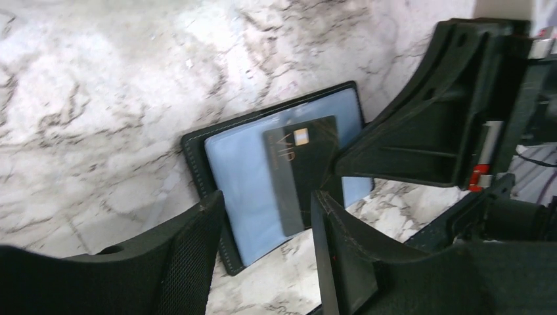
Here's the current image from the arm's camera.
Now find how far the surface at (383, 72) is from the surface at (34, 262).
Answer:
Approximately 28.4 centimetres
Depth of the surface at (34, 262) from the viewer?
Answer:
Approximately 3.6 centimetres
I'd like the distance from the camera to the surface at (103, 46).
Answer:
Approximately 14.8 centimetres
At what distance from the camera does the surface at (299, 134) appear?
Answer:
Approximately 19.9 centimetres
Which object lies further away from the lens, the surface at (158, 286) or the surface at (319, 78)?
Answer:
The surface at (319, 78)
